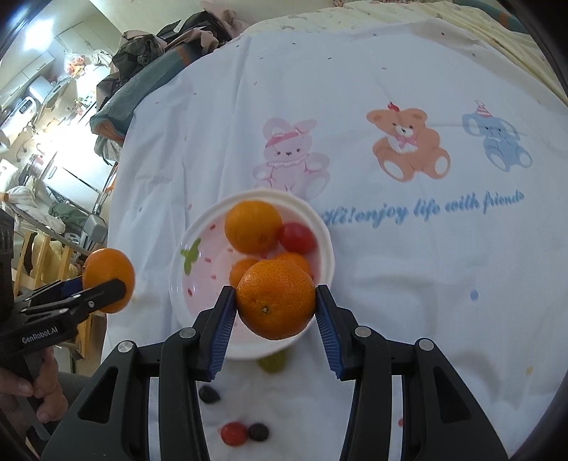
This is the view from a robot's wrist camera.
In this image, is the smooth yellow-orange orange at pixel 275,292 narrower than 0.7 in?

No

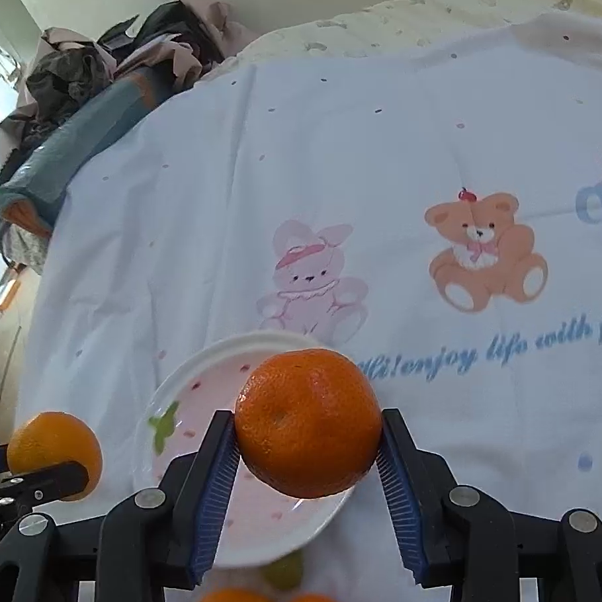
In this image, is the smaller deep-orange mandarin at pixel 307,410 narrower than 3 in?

Yes

